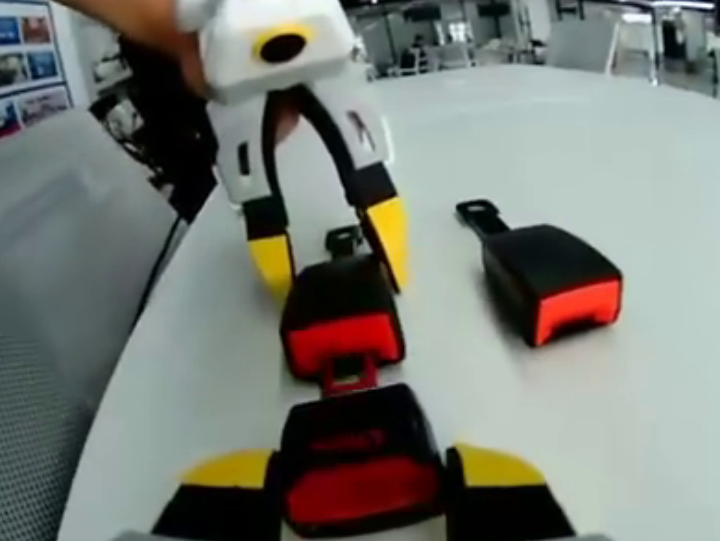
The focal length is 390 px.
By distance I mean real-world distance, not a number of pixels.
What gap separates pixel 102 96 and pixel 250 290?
97.23 inches

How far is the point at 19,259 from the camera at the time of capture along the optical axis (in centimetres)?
18.8

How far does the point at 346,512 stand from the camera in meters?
0.10

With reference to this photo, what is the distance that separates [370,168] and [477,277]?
0.09 metres

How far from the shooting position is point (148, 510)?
0.389ft

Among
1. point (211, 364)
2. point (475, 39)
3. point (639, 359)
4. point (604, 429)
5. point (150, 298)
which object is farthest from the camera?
point (475, 39)

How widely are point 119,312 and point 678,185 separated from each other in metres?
0.50

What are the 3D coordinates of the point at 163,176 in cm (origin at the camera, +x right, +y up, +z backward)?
(-64.4, 31.4, -114.2)

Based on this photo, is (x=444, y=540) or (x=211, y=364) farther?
(x=211, y=364)

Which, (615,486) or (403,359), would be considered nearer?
(615,486)

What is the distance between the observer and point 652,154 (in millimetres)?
344

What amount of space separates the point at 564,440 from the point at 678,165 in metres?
0.38

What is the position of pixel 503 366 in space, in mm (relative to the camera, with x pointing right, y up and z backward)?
(61, -40, -155)

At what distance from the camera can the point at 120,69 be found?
185.3cm

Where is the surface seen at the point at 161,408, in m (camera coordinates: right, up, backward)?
(-0.100, -0.069, -0.169)

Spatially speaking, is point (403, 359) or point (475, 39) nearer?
point (403, 359)

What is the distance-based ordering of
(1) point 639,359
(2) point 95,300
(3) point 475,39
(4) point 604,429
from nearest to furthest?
(4) point 604,429, (1) point 639,359, (2) point 95,300, (3) point 475,39

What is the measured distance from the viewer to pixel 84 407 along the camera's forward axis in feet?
0.61

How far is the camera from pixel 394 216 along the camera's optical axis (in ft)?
0.68

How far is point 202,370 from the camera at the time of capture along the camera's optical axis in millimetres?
191

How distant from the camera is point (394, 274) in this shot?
20.9 cm

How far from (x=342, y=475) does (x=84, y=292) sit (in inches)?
9.53

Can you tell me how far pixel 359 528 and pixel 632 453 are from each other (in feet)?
0.32
